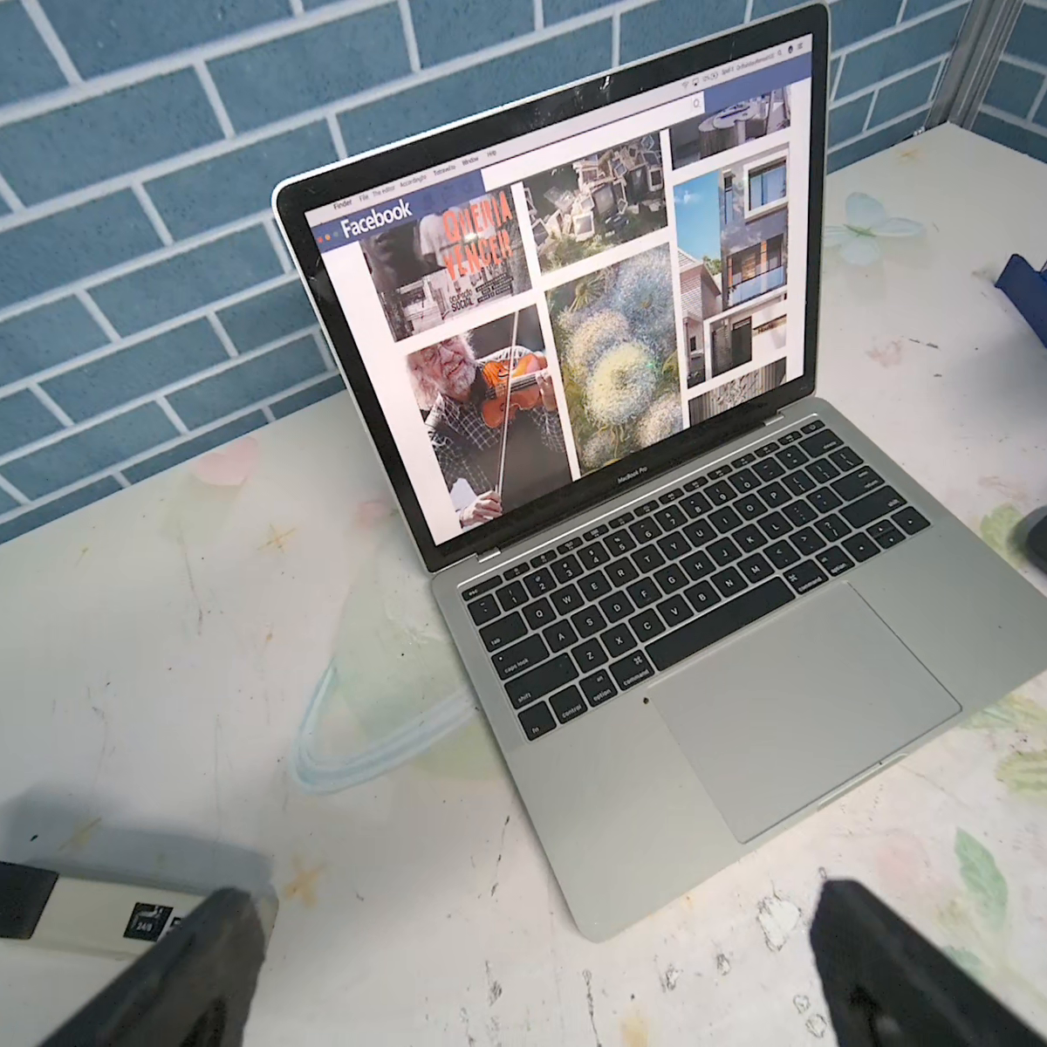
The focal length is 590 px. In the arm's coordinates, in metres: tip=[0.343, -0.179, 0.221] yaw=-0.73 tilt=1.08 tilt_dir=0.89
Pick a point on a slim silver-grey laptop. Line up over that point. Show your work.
Slim silver-grey laptop: pixel (726, 616)
Spot straight below the gripper: (573, 962)
Gap right in the image: about 0.094 m
Gap up in the image: about 0.157 m
Image right, in the arm's axes = (cos(yaw), sin(yaw)) = (cos(-0.73), sin(-0.73)) = (0.745, -0.667)
Image up, in the arm's axes = (-sin(yaw), cos(yaw)) = (0.667, 0.745)
Move = gap right * image right + gap up * image up = 0.094 * (0.745, -0.667) + 0.157 * (0.667, 0.745) = (0.175, 0.054) m
New position = tip + move = (0.343, -0.179) + (0.175, 0.054) = (0.518, -0.125) m
Distance to move = sqrt(0.175^2 + 0.054^2) = 0.183 m
Already lined up (within 0.02 m)? 0.183 >= 0.02, so no
